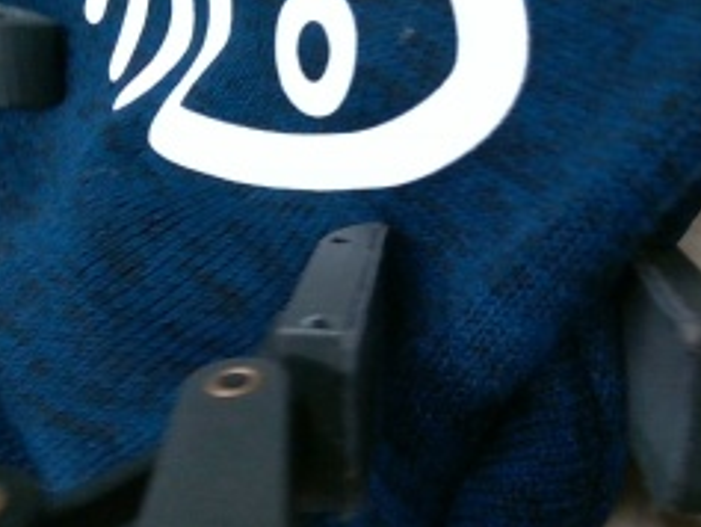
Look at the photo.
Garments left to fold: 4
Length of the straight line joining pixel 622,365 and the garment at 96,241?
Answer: 8.4 centimeters
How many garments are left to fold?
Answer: There are 4 garments left to fold.
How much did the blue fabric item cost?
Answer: I can't tell its price from the photo.
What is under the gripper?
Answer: A dark blue knitted fabric with a white printed design is under the gripper.
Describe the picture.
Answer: A close-up shows dark gripper fingers over a heathered blue knitted fabric with a bold white print.
